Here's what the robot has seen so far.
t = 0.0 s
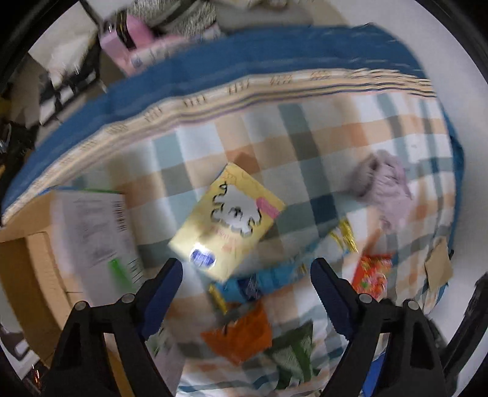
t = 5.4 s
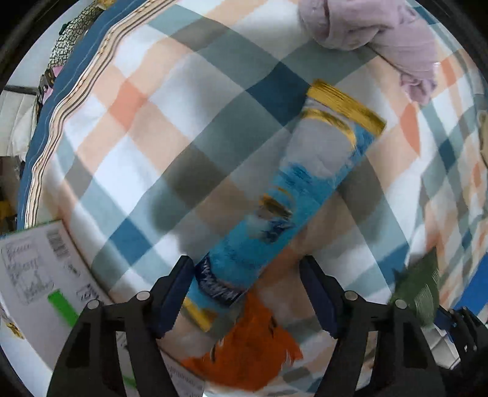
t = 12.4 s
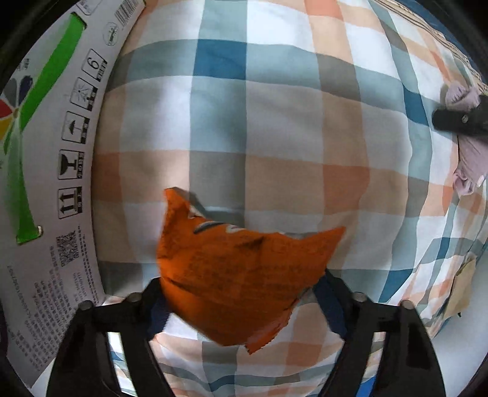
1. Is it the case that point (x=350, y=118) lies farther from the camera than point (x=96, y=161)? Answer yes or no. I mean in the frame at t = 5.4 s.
no
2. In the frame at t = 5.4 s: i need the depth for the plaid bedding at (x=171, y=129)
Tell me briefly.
Looks like 84 mm.
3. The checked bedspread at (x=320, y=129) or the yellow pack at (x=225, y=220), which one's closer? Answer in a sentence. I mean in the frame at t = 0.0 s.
The nearer one is the yellow pack.
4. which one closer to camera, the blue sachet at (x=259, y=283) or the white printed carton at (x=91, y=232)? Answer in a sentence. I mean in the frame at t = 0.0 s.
The white printed carton is in front.
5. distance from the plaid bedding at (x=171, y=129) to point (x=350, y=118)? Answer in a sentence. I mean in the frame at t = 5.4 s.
My estimate is 86 mm.
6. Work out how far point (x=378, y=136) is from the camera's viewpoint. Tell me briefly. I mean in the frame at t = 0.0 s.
163 mm from the camera.
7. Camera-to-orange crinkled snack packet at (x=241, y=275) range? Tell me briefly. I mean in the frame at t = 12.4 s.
76 mm, roughly.
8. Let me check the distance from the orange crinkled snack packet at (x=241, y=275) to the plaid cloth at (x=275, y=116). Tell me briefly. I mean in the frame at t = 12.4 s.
roughly 76 mm
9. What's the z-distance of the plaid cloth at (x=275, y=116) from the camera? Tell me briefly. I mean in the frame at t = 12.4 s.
85 mm, roughly.
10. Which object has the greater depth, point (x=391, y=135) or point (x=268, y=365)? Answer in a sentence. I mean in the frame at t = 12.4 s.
It would be point (x=268, y=365).
